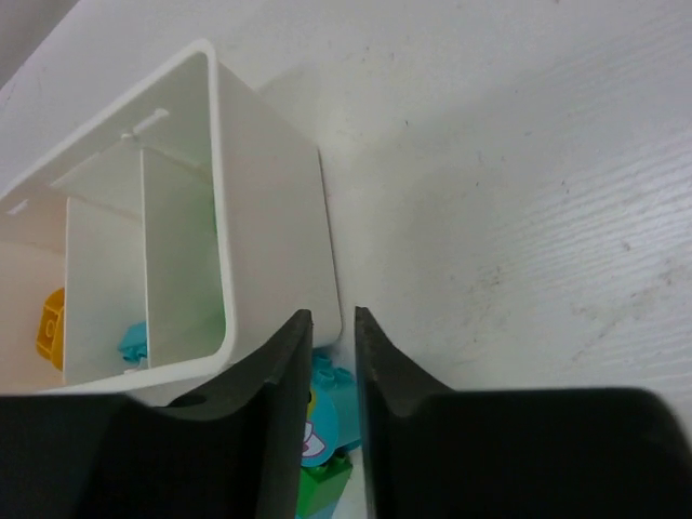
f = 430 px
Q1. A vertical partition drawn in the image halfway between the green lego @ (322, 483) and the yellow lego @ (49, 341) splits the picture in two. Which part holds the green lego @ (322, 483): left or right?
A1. Right

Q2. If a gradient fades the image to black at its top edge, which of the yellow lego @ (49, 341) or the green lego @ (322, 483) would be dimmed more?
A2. The yellow lego

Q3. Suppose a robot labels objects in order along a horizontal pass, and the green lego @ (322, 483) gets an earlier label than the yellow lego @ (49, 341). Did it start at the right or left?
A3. Right

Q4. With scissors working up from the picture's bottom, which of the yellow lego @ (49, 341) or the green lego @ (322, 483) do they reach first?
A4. The green lego

